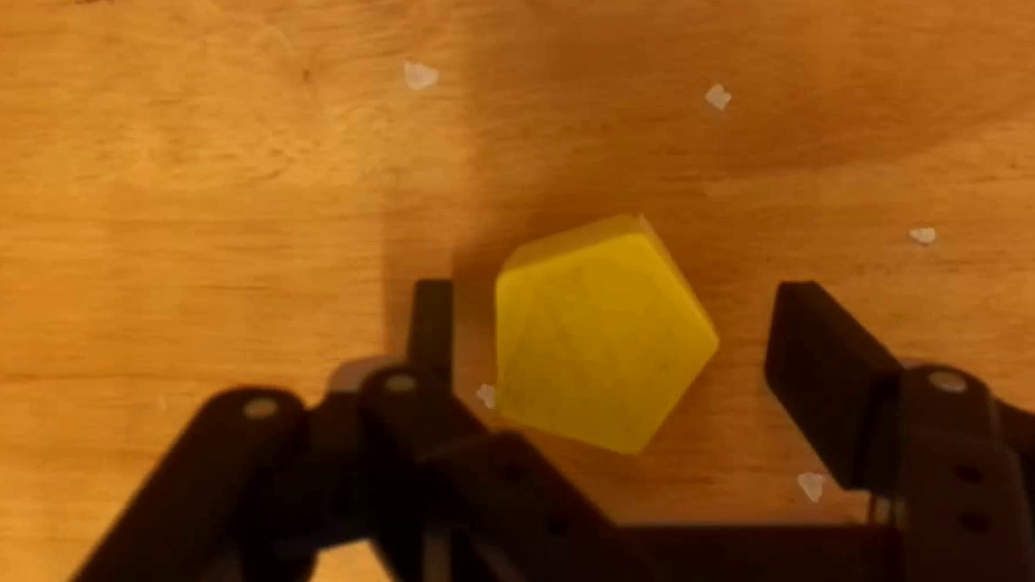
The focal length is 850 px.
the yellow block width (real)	4 centimetres
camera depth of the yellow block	17 centimetres
